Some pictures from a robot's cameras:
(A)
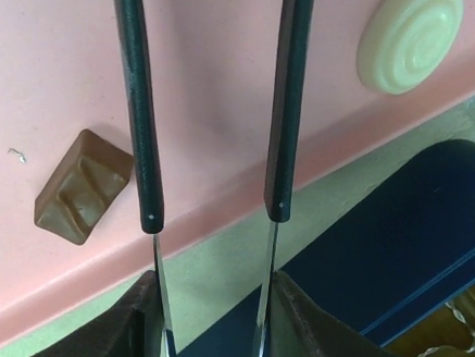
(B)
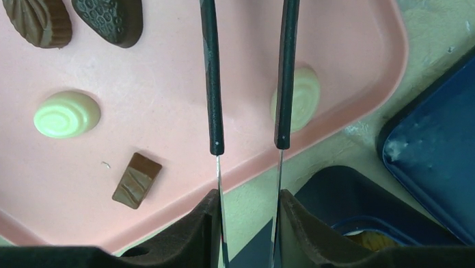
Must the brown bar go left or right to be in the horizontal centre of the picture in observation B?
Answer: right
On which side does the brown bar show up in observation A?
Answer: left
